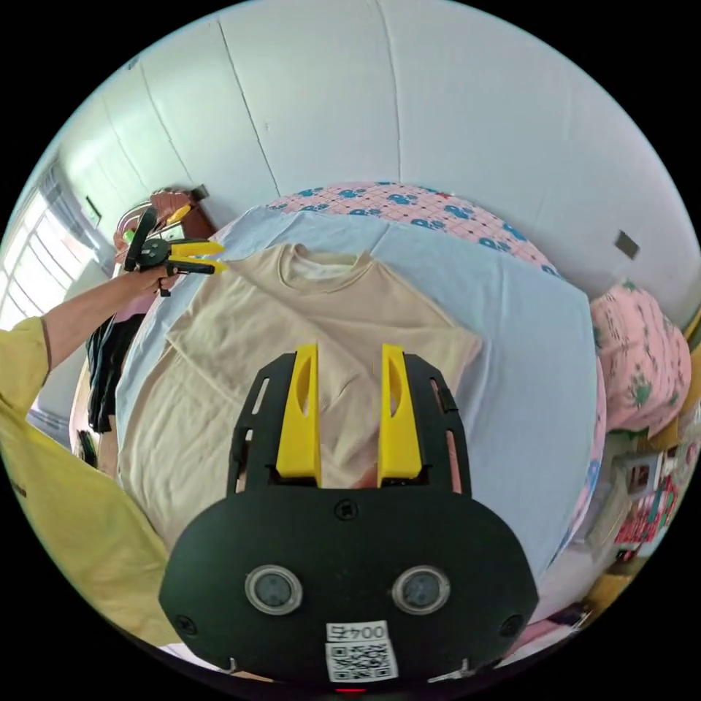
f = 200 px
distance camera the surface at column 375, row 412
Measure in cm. 25.1 centimetres
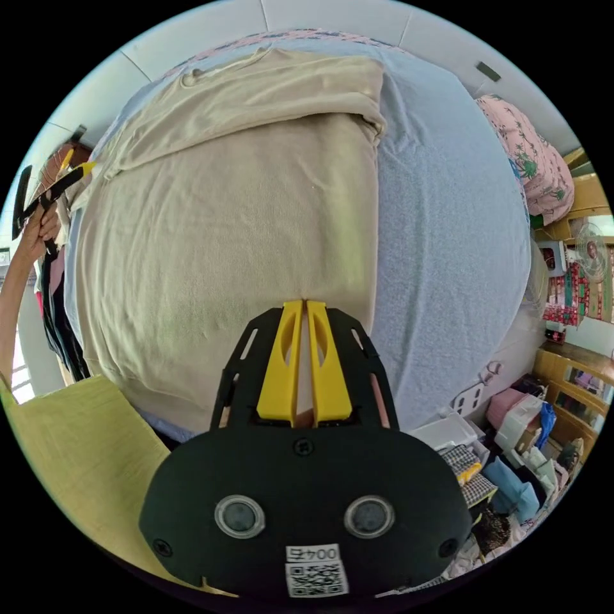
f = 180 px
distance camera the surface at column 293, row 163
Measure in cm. 15.2 centimetres
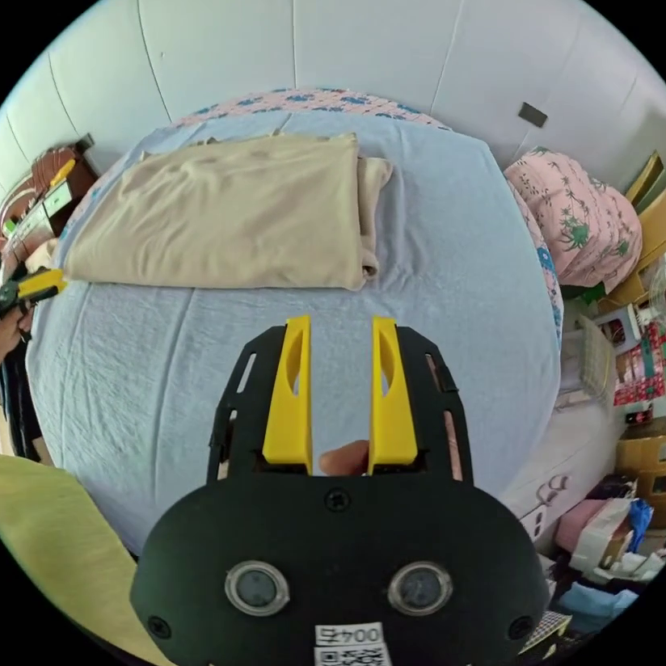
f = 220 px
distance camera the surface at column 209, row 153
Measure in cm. 34.1 centimetres
